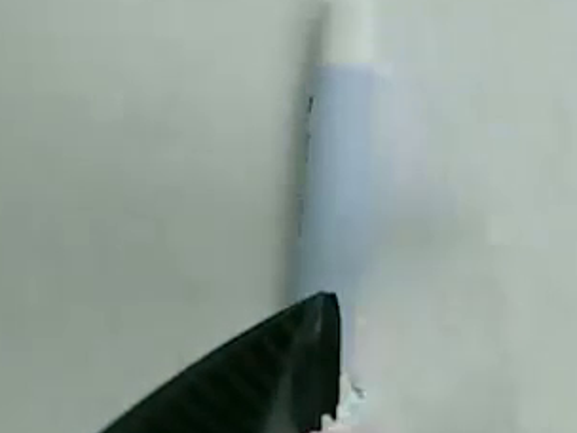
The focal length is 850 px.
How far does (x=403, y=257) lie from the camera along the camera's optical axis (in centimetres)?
17.1

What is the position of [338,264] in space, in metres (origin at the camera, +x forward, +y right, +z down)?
(0.170, 0.010, 0.010)

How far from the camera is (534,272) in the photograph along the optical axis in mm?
168

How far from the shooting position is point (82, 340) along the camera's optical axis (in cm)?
17.7

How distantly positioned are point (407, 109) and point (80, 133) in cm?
6.6

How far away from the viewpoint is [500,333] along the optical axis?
16.9 cm

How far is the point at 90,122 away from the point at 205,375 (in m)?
0.078

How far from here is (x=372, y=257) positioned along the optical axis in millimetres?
171

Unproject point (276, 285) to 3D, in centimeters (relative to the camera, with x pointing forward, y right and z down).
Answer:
(17.3, -0.2, 1.4)

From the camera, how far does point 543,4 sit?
0.170m

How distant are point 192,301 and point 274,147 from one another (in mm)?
35

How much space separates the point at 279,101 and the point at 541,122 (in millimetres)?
53

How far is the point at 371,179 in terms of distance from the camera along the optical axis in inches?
6.73

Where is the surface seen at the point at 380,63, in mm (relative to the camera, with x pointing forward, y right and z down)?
(171, 18, -31)

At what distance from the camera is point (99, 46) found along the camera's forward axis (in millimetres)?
177

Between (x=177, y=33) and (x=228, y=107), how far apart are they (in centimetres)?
1.8

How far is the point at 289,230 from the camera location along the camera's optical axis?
173mm

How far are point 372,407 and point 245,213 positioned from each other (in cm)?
4.6
